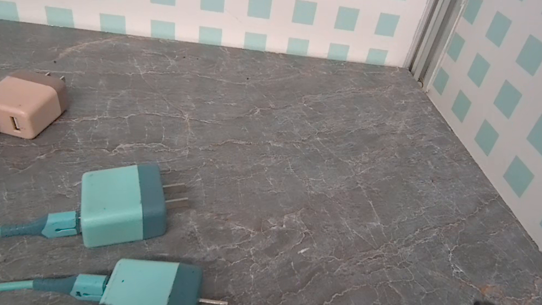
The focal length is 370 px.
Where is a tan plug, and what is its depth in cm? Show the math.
Position in the image: (26, 105)
Edges: (5, 77), (48, 126)
Apparent span = √((48 - 5)² + (126 - 77)²) = 65 px
Physical span ≈ 4.8 cm
Depth = focal length × physical span / apparent span = 370 × 4.8 / 65 = 27.3 cm
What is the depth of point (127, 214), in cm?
21.5
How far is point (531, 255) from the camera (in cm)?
28.3
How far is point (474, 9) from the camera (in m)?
0.46
